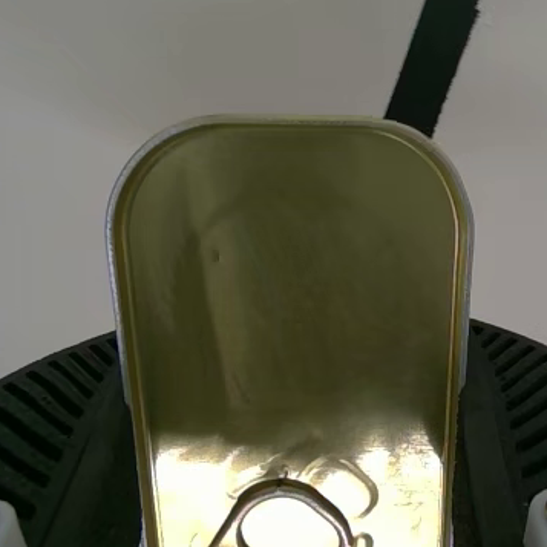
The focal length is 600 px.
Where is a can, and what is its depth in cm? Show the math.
Location: (291, 252)
Edges: (124, 390), (458, 390)
Size in pixels = 458 − 124 = 334 px
Real size ≈ 5.3 cm
Depth = focal length × real size ÷ size in pixels = 600 × 5.3 ÷ 334 = 9.5 cm
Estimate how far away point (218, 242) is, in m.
0.092
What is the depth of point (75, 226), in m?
0.205
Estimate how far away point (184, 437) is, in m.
0.096
